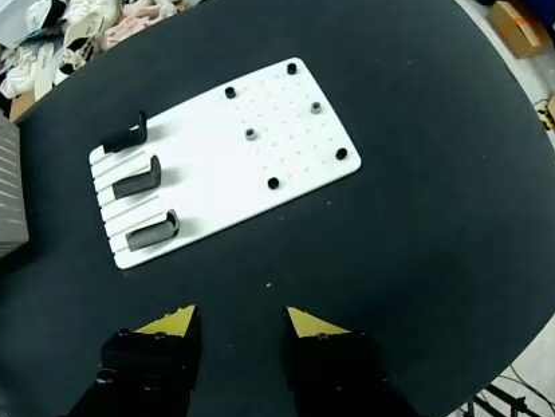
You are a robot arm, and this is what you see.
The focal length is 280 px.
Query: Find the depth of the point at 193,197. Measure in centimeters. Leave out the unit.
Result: 29.4
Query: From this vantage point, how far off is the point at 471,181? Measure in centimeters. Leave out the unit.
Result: 30.3
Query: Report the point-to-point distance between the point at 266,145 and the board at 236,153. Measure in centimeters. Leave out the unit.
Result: 3.3
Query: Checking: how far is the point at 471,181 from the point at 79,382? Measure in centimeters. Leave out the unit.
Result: 58.9
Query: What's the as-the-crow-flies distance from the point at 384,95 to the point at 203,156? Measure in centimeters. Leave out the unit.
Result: 23.4
